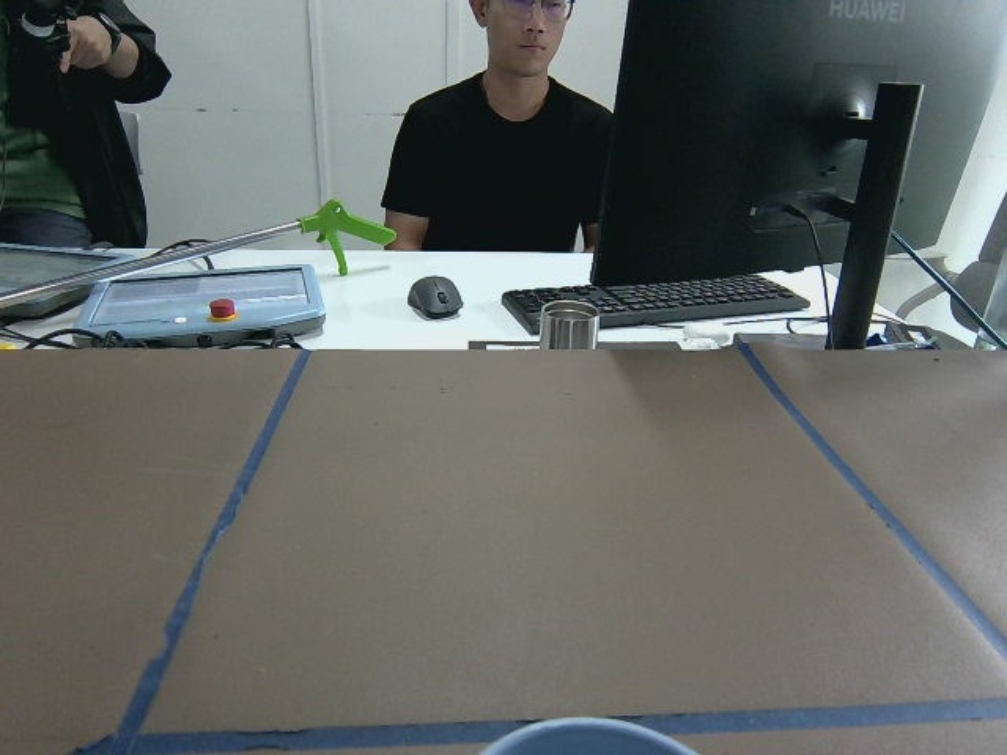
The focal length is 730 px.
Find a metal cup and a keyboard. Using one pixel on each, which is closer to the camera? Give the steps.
Metal cup: at (568, 326), depth ≈ 69.3 cm
Keyboard: at (743, 294), depth ≈ 108.0 cm
Compare the depths: 69.3 < 108.0
Closer: metal cup
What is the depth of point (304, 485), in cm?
46.0
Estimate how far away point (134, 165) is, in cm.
164.8
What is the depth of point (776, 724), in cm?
30.6
